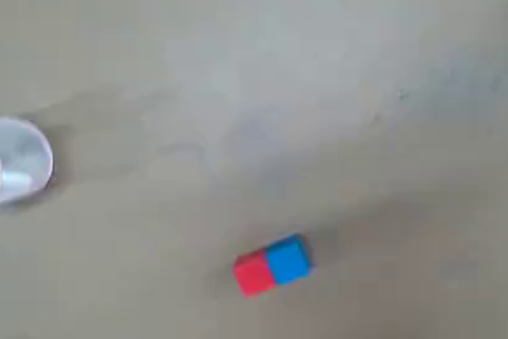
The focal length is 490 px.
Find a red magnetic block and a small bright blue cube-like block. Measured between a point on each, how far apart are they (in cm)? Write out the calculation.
Red magnetic block: pixel (252, 269), depth ≈ 48.3 cm
Small bright blue cube-like block: pixel (288, 255), depth ≈ 48.2 cm
Difference across the image ≈ 3.9 cm
Depth difference = 48.3 - 48.2 = 0.1 cm
Distance = √(difference across the image² + depth difference²) = √(3.9² + 0.1²) = 3.9 cm
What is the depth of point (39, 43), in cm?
48.0
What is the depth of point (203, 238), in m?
0.517
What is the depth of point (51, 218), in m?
0.515
